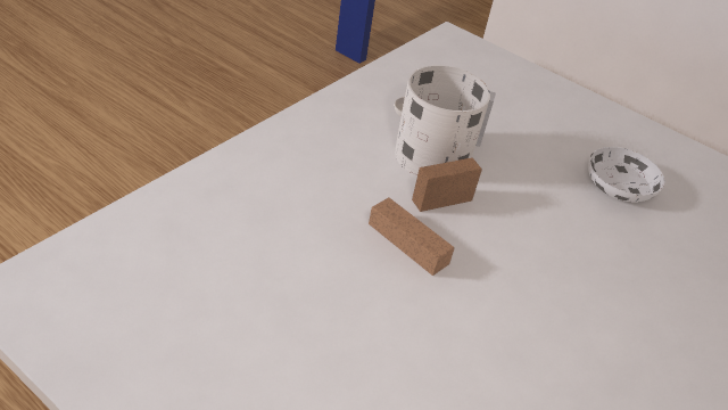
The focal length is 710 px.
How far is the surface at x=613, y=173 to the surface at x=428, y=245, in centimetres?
37.5
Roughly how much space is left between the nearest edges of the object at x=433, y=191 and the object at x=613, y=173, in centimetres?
19.0
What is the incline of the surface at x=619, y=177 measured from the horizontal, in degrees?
0
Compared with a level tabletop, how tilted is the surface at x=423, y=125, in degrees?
90
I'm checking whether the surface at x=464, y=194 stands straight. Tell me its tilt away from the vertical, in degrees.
0
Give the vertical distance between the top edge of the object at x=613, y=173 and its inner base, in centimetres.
2.3
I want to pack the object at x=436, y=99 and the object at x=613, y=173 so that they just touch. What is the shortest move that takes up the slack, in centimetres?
17.3
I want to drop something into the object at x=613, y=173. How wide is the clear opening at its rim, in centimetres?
10.8
